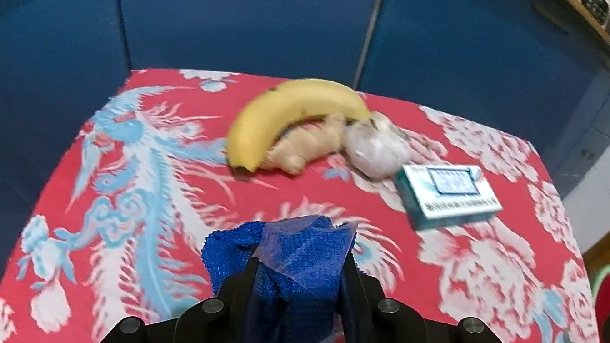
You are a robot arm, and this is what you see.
Which side of centre, left or right, is the only one the part of the teal box located at column 447, row 194 is present in?
Answer:
Right.
Would a person facing the camera need to reach to their right to get the teal box located at column 447, row 194?
Answer:
No.
